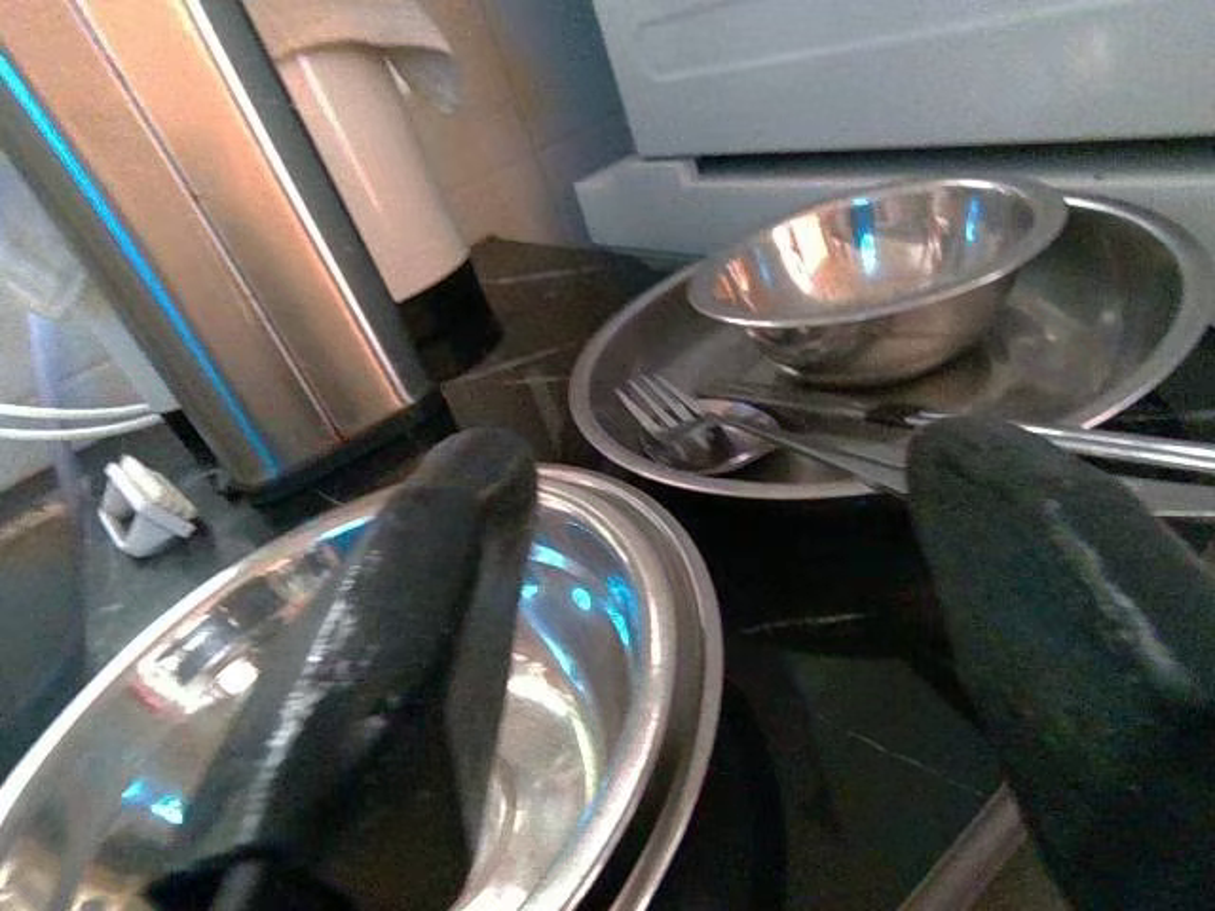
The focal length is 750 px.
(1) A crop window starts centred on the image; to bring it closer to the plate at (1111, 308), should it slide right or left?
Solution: right
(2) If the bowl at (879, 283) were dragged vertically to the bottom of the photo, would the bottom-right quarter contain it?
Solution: yes
